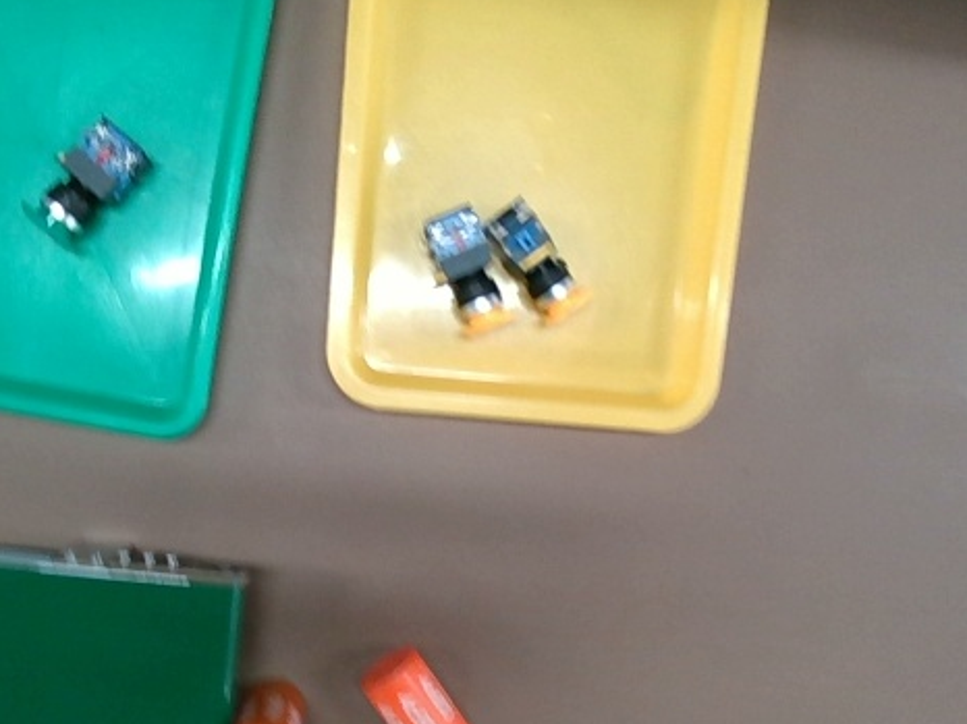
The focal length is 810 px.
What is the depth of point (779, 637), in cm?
60.1
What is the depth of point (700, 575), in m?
0.59
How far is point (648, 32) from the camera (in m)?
0.54
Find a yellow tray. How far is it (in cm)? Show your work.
Pixel: (590, 96)
Edges: (338, 179), (742, 206)
Apparent size = sqrt((742 - 338)**2 + (206 - 179)**2) = 405 px
True size ~ 26.9 cm
Depth = focal length * true size / apparent size = 810 * 26.9 / 405 = 53.8 cm
